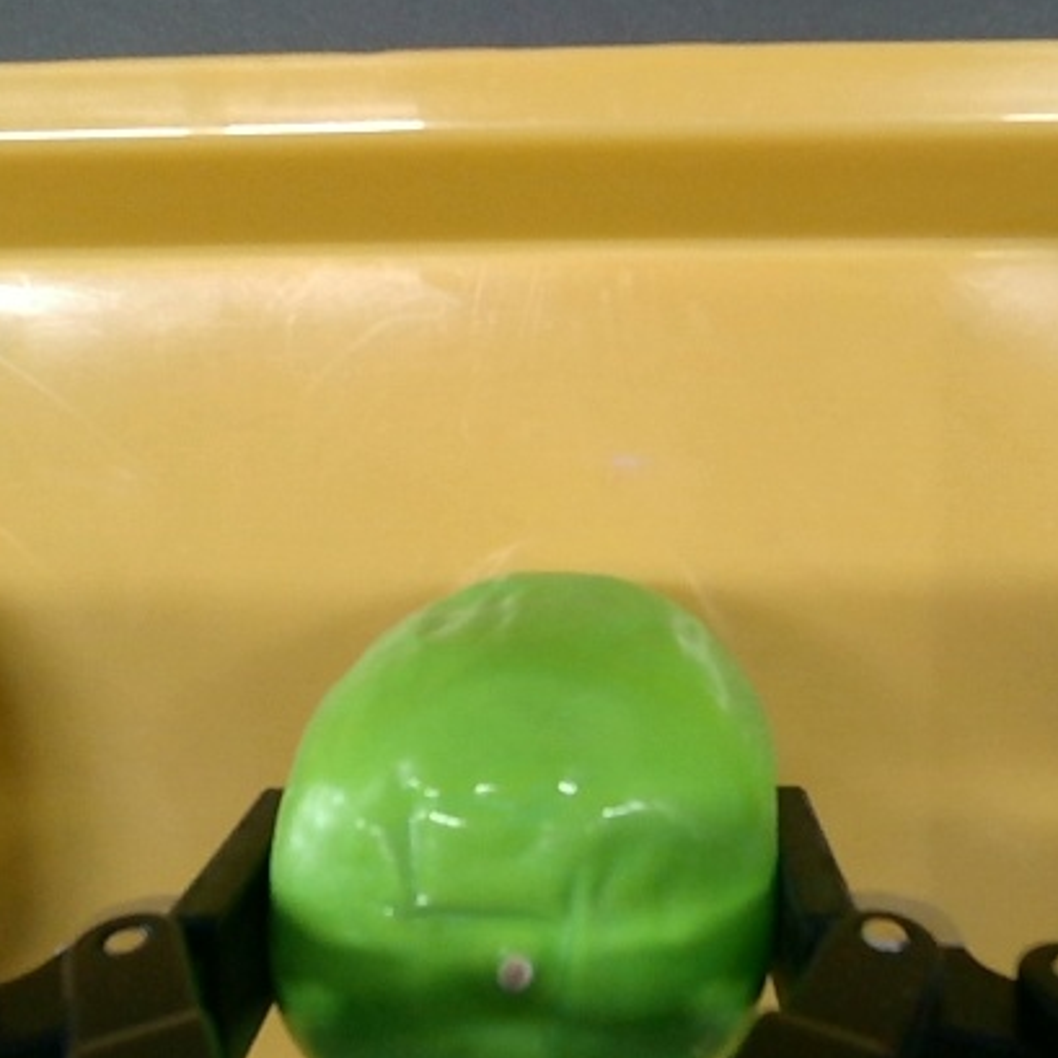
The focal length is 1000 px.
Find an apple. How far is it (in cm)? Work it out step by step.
Location: (523, 831)
Edges: (275, 839), (777, 839)
Apparent span = 777 - 275 = 502 px
Physical span ≈ 6.2 cm
Distance from the camera = focal length × physical span / apparent span = 1000 × 6.2 / 502 = 12.4 cm
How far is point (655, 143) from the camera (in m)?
0.156
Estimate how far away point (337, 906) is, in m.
0.114
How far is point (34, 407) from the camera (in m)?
0.187
